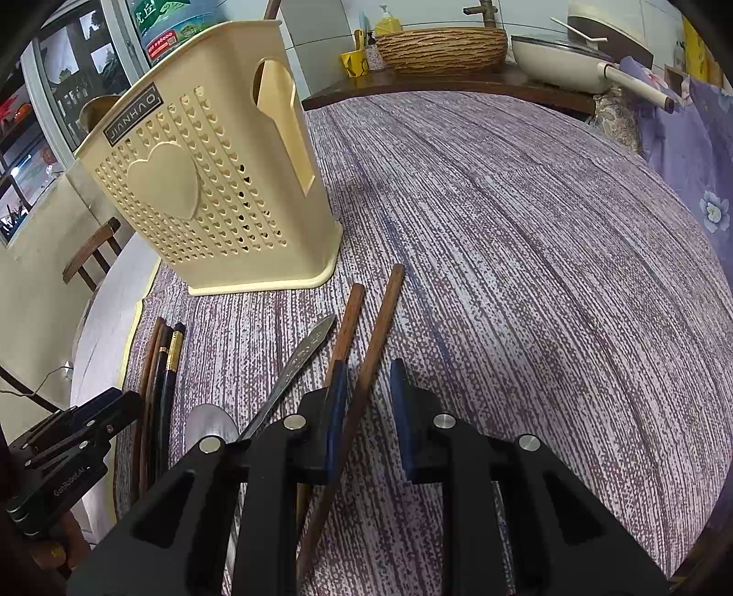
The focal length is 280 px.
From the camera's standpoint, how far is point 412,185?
22.2 centimetres

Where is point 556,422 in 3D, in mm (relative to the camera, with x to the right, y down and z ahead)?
(83, 55, 94)

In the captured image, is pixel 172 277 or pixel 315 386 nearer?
pixel 315 386

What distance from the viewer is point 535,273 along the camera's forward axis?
14.3cm

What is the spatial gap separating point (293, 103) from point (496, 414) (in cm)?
18.0

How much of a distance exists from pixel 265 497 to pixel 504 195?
22.8 cm

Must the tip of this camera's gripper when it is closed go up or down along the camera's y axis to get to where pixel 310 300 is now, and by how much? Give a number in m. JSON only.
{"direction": "up", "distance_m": 0.034}

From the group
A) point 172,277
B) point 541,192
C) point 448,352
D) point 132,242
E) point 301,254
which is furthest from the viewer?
point 132,242

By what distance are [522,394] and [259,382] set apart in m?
0.13

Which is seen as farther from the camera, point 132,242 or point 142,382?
point 132,242

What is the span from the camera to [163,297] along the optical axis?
211 millimetres

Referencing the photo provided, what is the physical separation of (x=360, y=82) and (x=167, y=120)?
795 mm

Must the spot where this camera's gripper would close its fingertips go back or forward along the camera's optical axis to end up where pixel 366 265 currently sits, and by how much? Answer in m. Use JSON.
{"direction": "forward", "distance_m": 0.045}

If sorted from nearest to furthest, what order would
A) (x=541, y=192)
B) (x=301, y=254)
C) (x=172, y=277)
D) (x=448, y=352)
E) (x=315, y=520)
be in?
(x=315, y=520)
(x=448, y=352)
(x=301, y=254)
(x=541, y=192)
(x=172, y=277)

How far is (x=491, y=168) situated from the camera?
0.712ft

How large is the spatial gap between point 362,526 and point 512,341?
0.355ft

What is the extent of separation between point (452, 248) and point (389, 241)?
42 mm

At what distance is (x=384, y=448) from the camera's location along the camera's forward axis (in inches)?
4.23

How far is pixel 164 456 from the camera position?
0.12 metres

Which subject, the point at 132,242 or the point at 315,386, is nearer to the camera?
the point at 315,386

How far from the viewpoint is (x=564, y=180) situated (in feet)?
0.62

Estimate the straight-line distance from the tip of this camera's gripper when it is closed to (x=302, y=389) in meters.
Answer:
0.04

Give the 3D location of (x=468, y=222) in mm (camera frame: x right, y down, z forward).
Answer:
(70, -51, 181)

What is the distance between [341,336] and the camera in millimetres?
143

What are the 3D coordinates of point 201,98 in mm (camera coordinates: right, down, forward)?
(-66, -79, 77)

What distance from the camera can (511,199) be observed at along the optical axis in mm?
186

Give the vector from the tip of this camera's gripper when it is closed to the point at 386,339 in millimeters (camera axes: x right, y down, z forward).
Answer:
(9, -15, 11)
